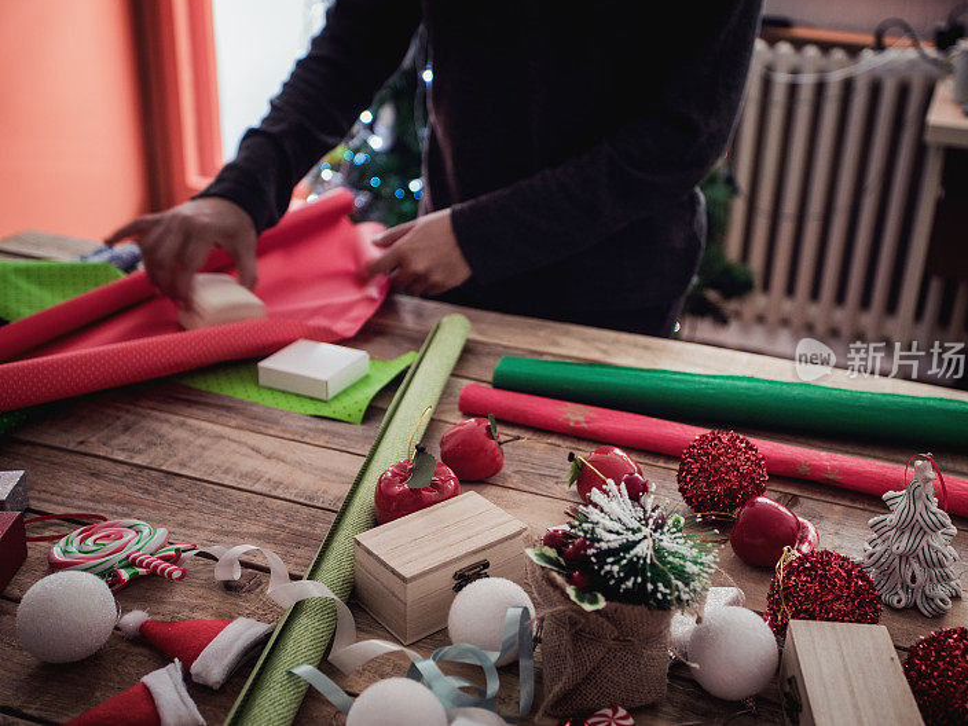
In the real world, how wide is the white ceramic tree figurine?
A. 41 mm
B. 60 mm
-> B.
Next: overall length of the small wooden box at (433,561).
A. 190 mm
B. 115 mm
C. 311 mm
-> B.
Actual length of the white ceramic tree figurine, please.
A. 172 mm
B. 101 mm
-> B.
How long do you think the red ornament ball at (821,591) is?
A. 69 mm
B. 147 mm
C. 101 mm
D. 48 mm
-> A.
